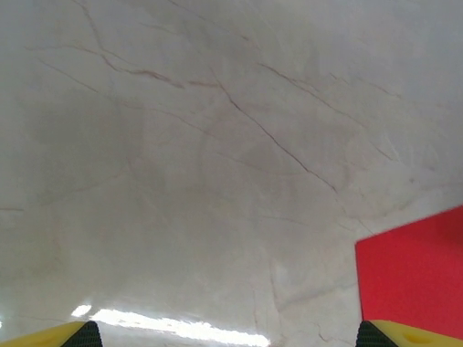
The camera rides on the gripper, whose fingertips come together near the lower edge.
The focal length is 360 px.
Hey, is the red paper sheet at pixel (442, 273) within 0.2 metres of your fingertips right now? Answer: Yes.
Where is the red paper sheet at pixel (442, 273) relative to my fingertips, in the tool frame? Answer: Right: 0.102 metres / down: 0.030 metres / forward: 0.068 metres.
